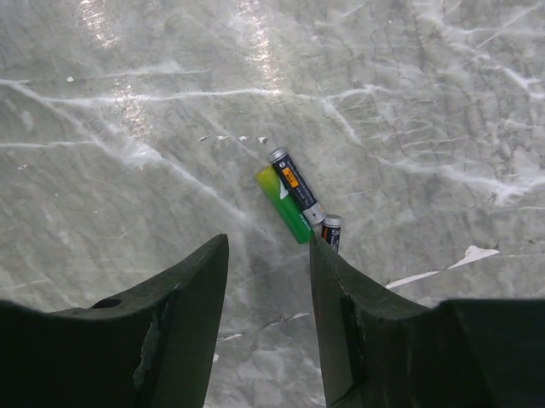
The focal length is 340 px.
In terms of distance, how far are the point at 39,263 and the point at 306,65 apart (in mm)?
173

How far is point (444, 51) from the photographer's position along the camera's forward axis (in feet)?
0.537

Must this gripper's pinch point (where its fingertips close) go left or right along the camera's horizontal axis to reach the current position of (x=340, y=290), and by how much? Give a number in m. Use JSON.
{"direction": "right", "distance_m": 0.021}

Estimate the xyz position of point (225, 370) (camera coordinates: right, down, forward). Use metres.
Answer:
(-0.032, 0.100, 0.198)

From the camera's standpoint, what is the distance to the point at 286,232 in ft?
0.592

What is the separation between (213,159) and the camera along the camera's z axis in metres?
0.169

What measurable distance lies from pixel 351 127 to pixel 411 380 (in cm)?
14.2

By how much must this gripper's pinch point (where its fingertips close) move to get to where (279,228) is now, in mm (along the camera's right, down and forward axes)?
(6, -4, 30)

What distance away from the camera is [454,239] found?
18.7cm

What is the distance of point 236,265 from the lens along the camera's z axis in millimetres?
183

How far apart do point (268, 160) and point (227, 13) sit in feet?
0.232

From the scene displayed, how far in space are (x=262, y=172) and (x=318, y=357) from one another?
11.7 cm

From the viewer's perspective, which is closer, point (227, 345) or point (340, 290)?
point (340, 290)

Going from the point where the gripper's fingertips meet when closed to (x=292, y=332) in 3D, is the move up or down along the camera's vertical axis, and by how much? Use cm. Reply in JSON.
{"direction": "down", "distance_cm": 5.8}

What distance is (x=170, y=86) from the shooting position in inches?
6.31

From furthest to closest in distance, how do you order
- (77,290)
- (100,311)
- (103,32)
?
(77,290) → (103,32) → (100,311)

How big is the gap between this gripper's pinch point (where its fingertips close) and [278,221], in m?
0.031

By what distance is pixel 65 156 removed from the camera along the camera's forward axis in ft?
0.540

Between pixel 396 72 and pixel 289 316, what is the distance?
143 mm

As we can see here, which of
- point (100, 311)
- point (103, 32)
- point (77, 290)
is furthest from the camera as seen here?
point (77, 290)

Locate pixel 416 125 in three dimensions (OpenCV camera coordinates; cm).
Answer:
(7.1, -3.9, 17.1)

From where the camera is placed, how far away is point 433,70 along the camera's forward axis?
16.6 cm

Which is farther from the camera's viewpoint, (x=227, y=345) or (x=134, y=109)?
(x=227, y=345)

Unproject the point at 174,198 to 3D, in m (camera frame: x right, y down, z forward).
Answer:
(-0.054, -0.002, 0.173)

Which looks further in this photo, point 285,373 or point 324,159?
point 285,373

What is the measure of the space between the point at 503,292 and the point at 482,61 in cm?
13.2

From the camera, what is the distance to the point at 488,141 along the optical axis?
17.5cm
